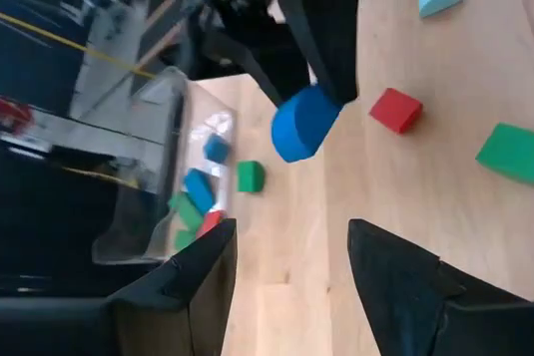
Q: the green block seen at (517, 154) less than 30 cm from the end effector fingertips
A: Yes.
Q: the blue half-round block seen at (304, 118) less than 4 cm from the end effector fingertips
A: No.
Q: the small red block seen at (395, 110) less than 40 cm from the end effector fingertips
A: Yes.
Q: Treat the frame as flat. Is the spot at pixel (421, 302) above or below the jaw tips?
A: Below.
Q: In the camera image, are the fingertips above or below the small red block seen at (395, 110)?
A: Below.
